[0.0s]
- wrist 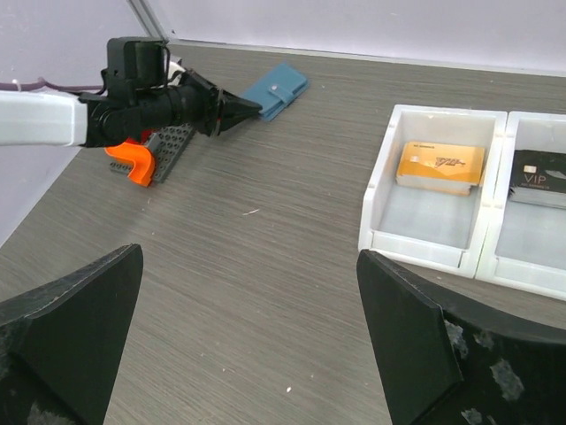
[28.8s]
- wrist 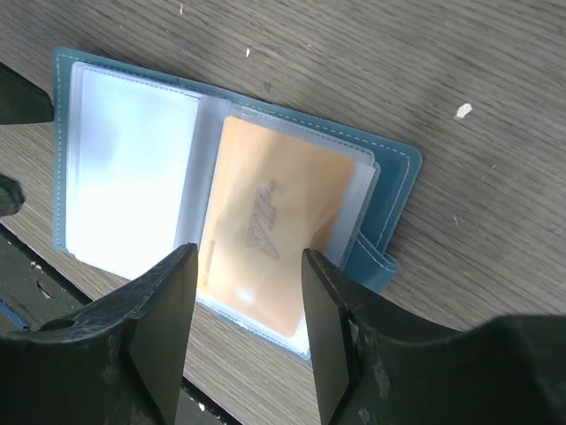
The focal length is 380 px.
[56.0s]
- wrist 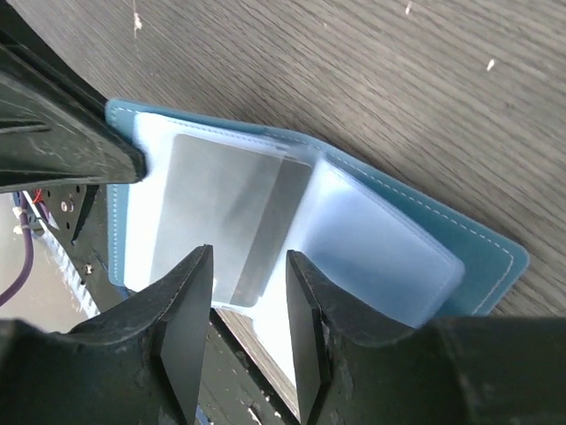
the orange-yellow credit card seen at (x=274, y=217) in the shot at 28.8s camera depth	0.15 meters.
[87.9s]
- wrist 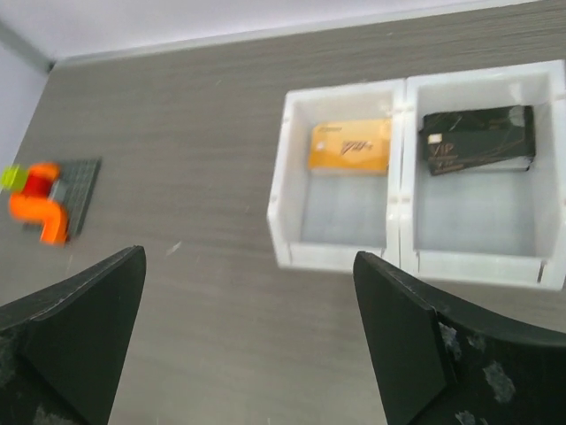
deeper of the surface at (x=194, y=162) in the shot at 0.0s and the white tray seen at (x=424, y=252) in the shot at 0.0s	The surface at (x=194, y=162) in the shot at 0.0s.
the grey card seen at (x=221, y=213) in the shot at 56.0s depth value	0.15 meters.
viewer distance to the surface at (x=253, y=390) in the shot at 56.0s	0.21 meters.
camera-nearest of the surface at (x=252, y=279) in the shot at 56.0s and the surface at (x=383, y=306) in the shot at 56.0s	The surface at (x=383, y=306) in the shot at 56.0s.
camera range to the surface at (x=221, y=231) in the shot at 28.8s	0.16 meters.
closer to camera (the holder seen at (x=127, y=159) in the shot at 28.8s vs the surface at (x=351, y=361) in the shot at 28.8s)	The surface at (x=351, y=361) in the shot at 28.8s.
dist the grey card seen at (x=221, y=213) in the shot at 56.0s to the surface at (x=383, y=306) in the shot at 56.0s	0.07 meters.
